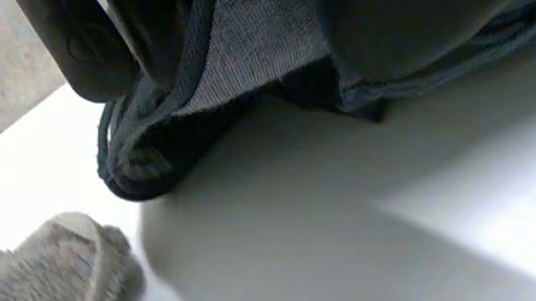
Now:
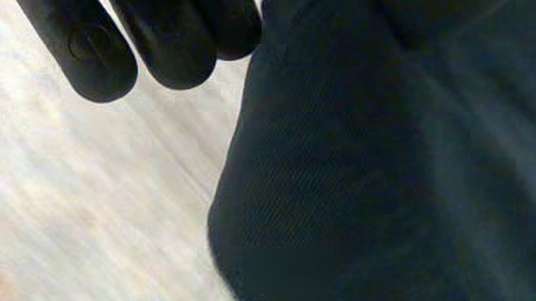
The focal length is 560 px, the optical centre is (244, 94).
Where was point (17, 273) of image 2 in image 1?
out of view
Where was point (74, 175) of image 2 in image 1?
out of view
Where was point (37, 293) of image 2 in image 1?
out of view
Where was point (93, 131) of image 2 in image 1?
out of view
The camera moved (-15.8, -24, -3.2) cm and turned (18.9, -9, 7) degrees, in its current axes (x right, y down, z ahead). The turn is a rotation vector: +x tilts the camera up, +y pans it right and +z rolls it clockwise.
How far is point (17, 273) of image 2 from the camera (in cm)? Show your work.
Same point in image 1: out of view, so can't triangulate
Depth by eye ≈ 59.8 cm
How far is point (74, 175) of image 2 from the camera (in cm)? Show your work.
Same point in image 1: out of view, so can't triangulate
Depth by eye ≈ 63.7 cm
